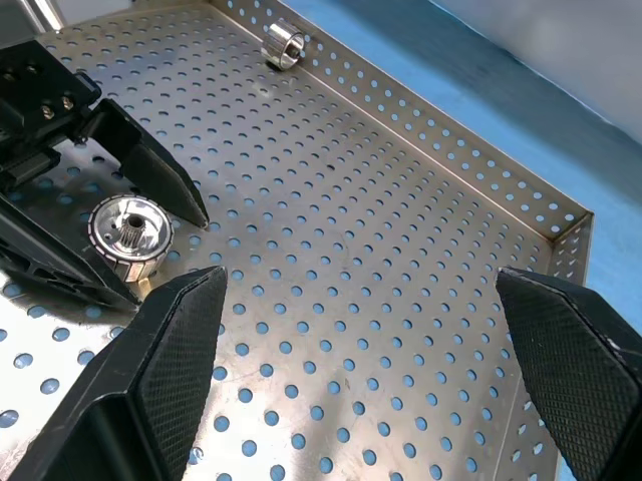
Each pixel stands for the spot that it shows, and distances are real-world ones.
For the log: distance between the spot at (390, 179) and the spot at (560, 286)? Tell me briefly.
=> Close to 234mm.
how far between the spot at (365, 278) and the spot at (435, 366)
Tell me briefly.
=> That's roughly 63mm.
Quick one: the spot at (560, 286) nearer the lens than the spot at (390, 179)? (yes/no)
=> yes
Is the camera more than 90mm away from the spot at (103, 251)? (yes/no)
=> yes
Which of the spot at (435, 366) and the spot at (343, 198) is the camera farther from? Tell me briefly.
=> The spot at (343, 198).
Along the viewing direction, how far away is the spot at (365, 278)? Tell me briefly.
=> 239mm from the camera.
